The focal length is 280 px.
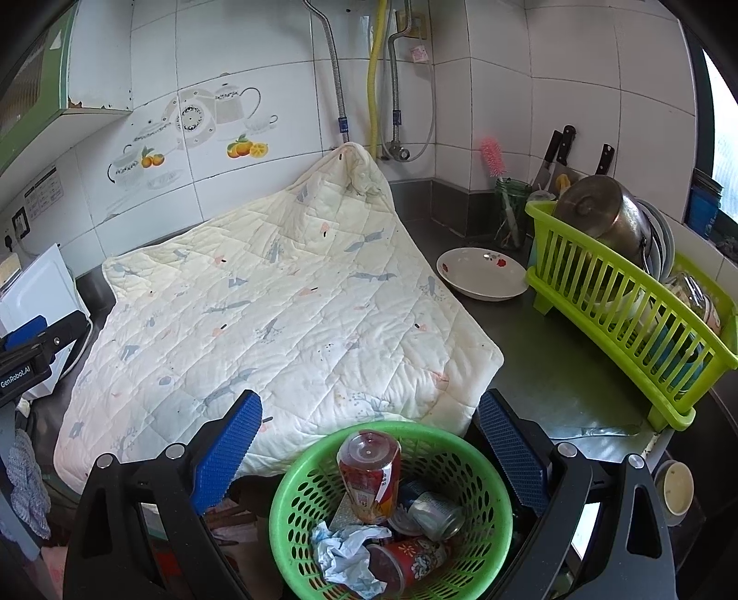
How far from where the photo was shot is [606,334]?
0.304 metres

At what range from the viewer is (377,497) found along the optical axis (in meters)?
0.285

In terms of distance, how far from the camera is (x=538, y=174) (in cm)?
61.7

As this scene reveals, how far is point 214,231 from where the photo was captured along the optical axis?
1.948ft

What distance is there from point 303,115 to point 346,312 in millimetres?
492

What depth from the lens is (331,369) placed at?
1.211ft

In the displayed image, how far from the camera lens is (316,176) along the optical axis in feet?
1.818

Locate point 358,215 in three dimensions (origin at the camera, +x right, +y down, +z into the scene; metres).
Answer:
(-0.023, -0.221, 0.613)

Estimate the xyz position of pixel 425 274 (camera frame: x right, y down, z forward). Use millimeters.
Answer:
(106, -73, 514)

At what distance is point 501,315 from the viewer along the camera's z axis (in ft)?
1.465

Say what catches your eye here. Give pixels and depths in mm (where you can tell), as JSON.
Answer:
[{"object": "steel pot", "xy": [600, 213], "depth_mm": 287}, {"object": "green mesh basket", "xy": [489, 480]}, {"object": "white bowl", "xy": [482, 279], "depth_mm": 523}, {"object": "silver can", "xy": [436, 515], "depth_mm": 300}, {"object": "red bottle", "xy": [369, 471], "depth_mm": 269}, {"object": "green dish rack", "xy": [646, 305]}]

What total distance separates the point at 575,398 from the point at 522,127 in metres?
0.689

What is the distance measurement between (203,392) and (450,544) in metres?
0.419

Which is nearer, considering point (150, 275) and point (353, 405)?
point (353, 405)

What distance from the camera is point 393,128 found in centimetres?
60.1

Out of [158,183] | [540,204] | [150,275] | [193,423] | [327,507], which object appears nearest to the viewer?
[193,423]

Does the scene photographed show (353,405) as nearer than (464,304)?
Yes

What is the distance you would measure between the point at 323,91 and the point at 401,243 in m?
0.427
